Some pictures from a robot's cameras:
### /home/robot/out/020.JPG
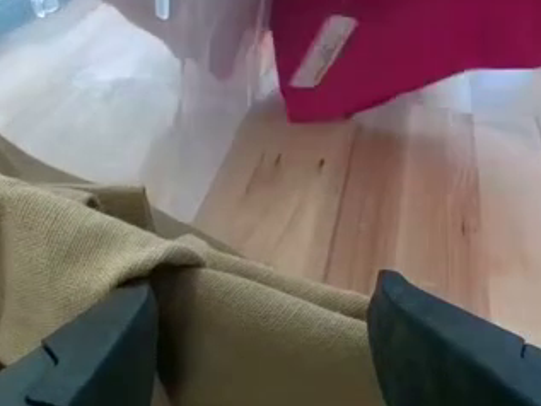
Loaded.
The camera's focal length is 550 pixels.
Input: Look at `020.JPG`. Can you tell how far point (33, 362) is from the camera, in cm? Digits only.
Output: 6.6
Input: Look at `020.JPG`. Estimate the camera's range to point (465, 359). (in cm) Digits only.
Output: 7.4
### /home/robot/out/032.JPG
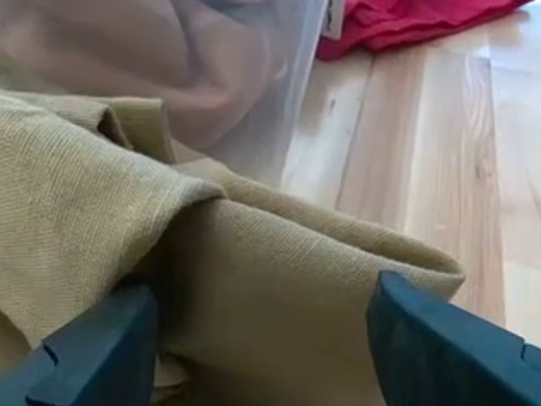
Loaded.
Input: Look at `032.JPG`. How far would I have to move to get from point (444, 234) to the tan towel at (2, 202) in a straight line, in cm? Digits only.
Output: 20.3
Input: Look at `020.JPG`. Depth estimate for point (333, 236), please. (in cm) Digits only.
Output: 29.5
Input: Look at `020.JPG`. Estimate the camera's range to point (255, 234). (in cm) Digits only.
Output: 29.2
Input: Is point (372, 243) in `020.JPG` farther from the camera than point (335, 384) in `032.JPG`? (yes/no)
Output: yes
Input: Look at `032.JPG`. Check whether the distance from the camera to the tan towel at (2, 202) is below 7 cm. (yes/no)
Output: no
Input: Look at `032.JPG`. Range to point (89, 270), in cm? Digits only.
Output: 10.5
